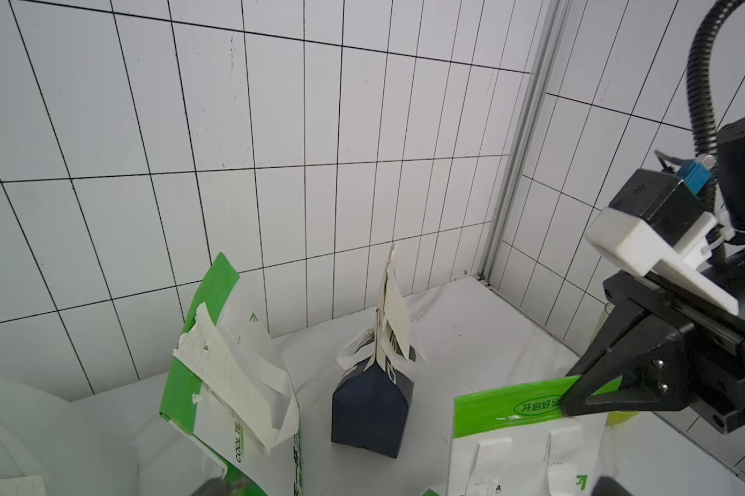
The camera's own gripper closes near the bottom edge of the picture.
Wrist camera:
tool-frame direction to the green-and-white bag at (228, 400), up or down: down
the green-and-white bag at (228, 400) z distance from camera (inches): 12.3
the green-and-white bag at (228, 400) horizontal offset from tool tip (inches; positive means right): -5.9
